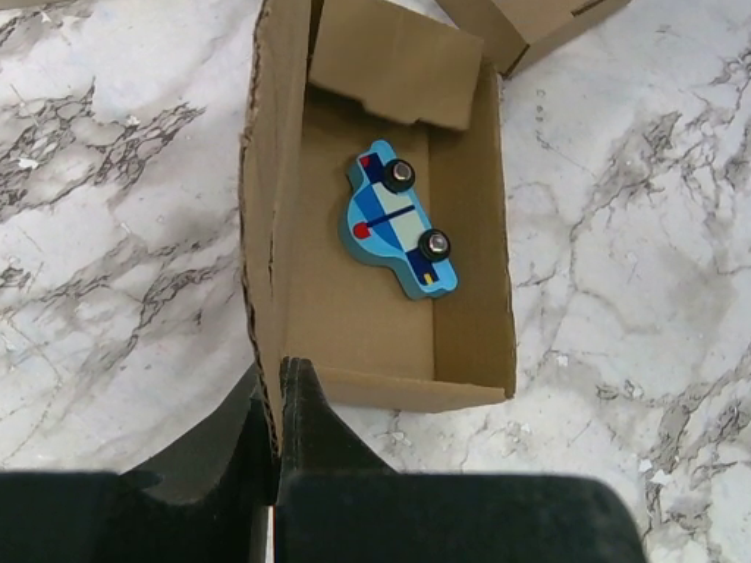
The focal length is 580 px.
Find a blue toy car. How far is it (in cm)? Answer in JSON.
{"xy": [387, 233], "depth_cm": 27.3}
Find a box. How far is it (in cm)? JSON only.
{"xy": [387, 351], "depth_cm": 27.5}
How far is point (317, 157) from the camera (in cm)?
28.8
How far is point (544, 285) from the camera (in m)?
0.315
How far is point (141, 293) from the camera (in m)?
0.270
